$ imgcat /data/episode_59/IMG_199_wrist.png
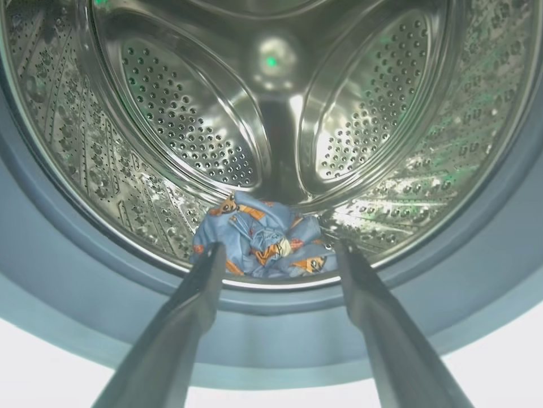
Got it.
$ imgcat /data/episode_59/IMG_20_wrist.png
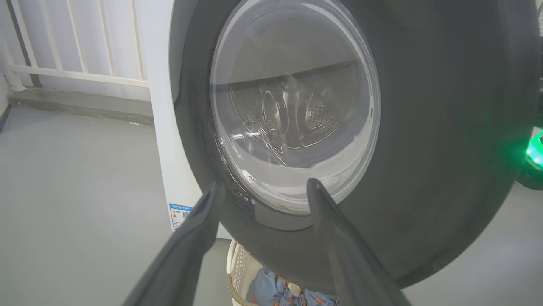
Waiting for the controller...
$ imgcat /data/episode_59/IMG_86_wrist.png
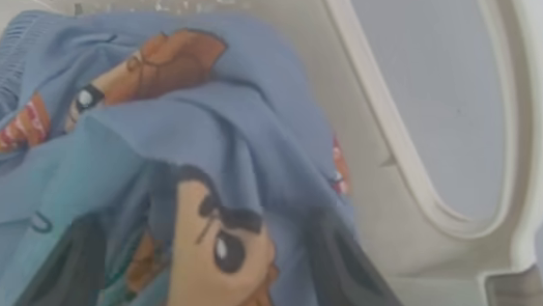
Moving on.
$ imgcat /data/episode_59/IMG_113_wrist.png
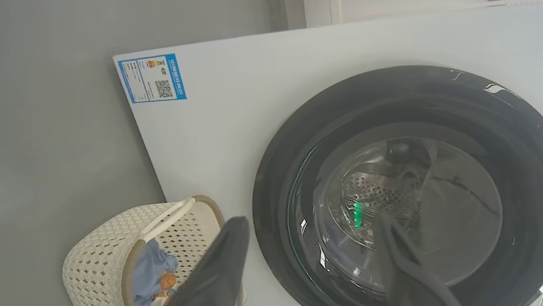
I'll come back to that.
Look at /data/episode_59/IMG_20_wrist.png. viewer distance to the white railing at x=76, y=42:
1.202 m.
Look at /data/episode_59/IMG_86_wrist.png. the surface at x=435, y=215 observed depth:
0.124 m.
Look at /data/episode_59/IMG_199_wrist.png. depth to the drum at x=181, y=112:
0.424 m.
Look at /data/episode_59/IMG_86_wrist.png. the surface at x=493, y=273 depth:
0.119 m.
